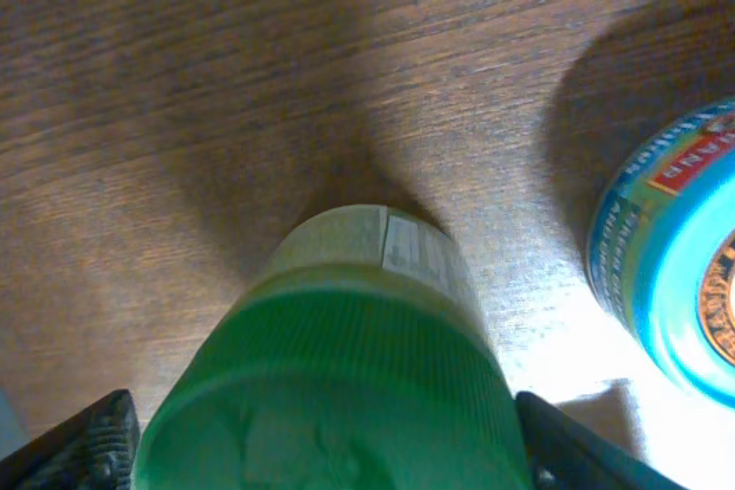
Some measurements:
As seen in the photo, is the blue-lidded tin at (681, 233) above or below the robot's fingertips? Above.
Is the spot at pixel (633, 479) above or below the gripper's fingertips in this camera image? Below.
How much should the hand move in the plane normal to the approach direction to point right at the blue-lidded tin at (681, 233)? Right 75 millimetres, up 35 millimetres.
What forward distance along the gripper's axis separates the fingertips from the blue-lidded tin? Approximately 15 millimetres.
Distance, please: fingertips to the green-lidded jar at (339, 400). Approximately 36 millimetres.
